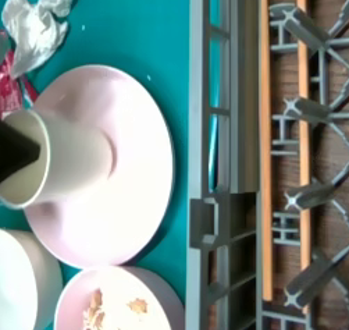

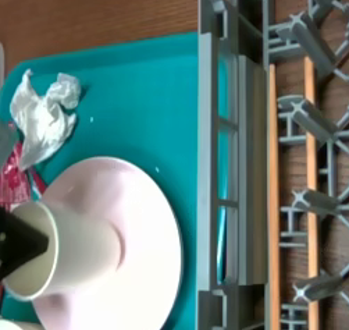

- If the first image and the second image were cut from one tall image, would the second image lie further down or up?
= up
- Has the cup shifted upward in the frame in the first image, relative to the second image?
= yes
